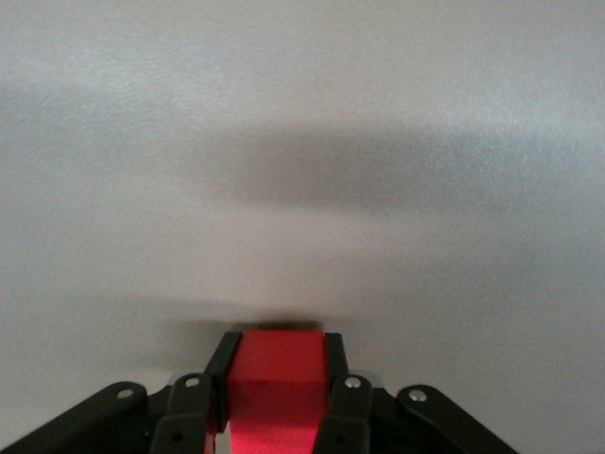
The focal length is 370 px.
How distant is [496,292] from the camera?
16.1 cm

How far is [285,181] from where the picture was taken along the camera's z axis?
147mm

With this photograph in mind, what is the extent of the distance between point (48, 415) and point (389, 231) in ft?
0.595

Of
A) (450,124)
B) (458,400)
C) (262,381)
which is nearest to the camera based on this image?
(262,381)

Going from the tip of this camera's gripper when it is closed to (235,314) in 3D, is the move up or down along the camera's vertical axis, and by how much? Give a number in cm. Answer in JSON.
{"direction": "up", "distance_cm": 2.6}

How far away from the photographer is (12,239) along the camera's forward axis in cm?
14.9

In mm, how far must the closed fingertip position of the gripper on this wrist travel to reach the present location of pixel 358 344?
36

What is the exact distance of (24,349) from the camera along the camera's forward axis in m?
0.162

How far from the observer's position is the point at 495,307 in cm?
16.3

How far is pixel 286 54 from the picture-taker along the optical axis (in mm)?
135

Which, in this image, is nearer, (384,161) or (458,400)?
(384,161)

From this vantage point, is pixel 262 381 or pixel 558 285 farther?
pixel 558 285

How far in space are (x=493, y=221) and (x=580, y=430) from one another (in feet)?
0.397

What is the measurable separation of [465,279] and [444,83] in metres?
0.081

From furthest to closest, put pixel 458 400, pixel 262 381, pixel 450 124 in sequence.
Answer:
pixel 458 400 > pixel 450 124 > pixel 262 381

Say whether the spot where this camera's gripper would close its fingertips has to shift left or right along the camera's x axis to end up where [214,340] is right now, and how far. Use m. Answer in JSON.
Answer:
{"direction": "left", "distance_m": 0.031}

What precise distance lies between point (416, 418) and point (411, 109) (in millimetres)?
107

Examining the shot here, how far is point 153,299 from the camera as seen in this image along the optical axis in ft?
0.518

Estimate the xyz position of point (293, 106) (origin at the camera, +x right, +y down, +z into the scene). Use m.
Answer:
(-0.005, -0.048, 0.140)

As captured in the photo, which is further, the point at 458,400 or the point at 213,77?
the point at 458,400

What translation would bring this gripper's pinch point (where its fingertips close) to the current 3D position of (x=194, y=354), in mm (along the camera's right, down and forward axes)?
(-40, -6, 1)

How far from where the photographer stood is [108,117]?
13.9cm

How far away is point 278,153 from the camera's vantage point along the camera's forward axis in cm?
14.4

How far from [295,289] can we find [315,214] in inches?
1.35

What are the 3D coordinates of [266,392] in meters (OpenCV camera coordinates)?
(-0.013, 0.055, 0.123)

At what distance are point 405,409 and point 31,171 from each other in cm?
16.0

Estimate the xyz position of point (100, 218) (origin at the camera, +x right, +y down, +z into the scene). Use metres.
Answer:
(-0.083, -0.005, 0.148)
